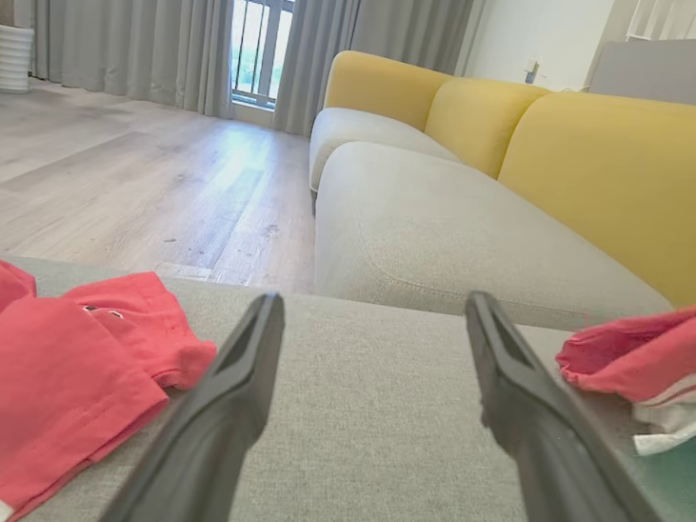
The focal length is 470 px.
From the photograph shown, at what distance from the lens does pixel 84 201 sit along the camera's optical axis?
1.49m

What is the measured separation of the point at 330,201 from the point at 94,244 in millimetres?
643

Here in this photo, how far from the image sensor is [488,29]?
2.92 meters

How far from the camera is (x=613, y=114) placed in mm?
1107

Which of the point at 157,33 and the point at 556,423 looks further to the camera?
the point at 157,33

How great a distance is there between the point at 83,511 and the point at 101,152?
212.8 cm

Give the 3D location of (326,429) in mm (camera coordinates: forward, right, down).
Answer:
(256, -12, 93)

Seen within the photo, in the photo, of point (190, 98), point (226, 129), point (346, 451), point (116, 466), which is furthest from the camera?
point (190, 98)

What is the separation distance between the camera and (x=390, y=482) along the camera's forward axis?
230 millimetres

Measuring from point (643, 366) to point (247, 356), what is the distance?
285 millimetres

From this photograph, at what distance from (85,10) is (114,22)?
0.20m

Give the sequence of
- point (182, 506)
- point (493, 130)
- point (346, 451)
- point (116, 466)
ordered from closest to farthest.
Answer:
point (182, 506), point (116, 466), point (346, 451), point (493, 130)

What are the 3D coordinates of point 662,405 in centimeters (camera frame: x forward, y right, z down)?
(28.2, 20.1, 9.2)

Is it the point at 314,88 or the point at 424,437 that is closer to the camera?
the point at 424,437

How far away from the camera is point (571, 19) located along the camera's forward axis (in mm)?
1923

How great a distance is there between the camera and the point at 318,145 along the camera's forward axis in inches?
74.76

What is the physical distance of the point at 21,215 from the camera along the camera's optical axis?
129.5 centimetres

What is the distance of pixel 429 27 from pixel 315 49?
2.783 feet

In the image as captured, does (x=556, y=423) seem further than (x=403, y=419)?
No

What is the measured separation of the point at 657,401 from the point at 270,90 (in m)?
3.73

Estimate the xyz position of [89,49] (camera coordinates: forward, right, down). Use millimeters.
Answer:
(3279, -1780, -1467)

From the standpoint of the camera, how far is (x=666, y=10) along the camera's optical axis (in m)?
1.62

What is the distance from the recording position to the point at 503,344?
0.09 metres
